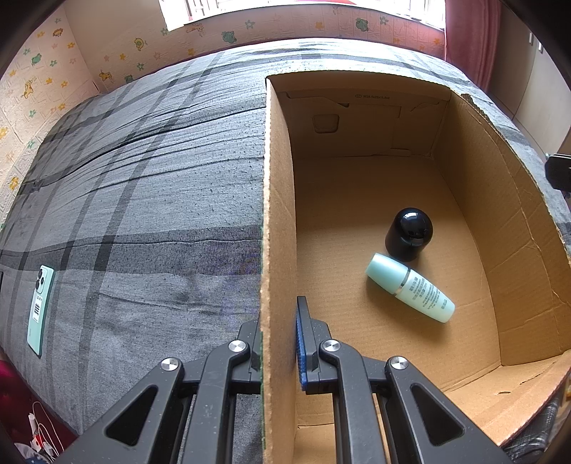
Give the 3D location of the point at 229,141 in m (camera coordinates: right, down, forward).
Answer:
(-0.078, -0.157, 0.295)

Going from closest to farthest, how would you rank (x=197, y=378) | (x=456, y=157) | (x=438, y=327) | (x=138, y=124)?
(x=197, y=378), (x=438, y=327), (x=456, y=157), (x=138, y=124)

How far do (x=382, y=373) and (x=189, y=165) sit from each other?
1.049 ft

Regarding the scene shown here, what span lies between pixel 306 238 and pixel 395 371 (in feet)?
0.50

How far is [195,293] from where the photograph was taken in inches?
7.51

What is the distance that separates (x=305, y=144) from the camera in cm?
23.7

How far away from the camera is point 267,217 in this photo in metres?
0.09

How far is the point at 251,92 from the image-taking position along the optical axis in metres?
0.37

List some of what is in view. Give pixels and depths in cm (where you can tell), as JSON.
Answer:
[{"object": "black domed cap", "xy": [409, 232], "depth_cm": 15.6}, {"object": "open cardboard box", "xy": [278, 200], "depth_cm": 10.3}, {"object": "pale green bottle", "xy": [410, 287], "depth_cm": 14.5}, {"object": "green phone", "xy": [40, 311]}]

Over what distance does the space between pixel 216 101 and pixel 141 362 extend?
18.49 inches

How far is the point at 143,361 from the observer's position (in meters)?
0.16

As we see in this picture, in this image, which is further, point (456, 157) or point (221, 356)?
point (456, 157)

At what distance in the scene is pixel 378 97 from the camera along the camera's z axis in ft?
0.58

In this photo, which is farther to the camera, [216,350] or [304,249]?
[304,249]

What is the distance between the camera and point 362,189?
0.22m

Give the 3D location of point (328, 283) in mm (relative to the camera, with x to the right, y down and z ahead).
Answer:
(40, 31, 182)

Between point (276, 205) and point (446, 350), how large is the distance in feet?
0.62

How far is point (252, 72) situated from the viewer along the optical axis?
1.404 feet
